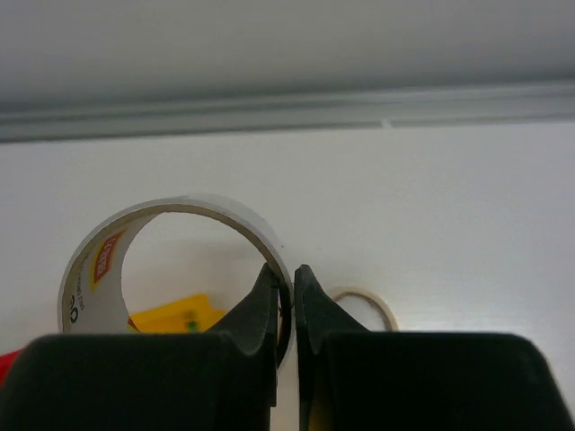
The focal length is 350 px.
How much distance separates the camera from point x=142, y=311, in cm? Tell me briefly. The estimated depth of point x=142, y=311 from the camera is 33.8 cm.
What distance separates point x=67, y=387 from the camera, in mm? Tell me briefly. The depth of point x=67, y=387 is 31 mm.
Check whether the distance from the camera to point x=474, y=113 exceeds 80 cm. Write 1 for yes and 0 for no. 0
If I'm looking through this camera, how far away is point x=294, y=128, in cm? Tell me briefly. The camera sees point x=294, y=128 at a depth of 37.2 cm.
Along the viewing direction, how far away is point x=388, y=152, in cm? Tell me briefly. The camera sees point x=388, y=152 at a depth of 34.5 cm.
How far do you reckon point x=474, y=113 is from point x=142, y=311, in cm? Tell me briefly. A straight line from point x=474, y=113 to point x=142, y=311 would be 38.0 cm long.
